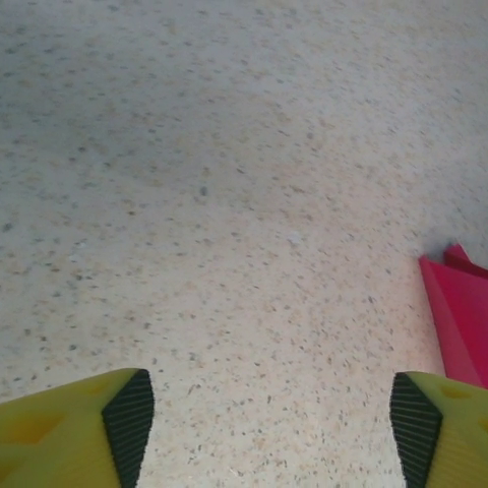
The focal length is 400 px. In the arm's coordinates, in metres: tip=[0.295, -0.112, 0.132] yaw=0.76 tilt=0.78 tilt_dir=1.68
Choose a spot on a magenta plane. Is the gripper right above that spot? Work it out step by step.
Magenta plane: at (481, 325)
Where the gripper would land: (147, 337)
Gap right in the image ~ 0.211 m
Gap up in the image ~ 0.001 m
Image right, in the arm's axes = (cos(yaw), sin(yaw)) = (cos(0.76), sin(0.76)) = (0.725, 0.689)
Image up, in the arm's axes = (-sin(yaw), cos(yaw)) = (-0.689, 0.725)
Move = gap right * image right + gap up * image up = 0.211 * (0.725, 0.689) + 0.001 * (-0.689, 0.725) = (0.152, 0.146) m
Target = tip + move = (0.295, -0.112) + (0.152, 0.146) = (0.447, 0.034) m
Length of the move = sqrt(0.152**2 + 0.146**2) = 0.211 m
Lined up (within 0.02 m)? 0.211 >= 0.02, so no
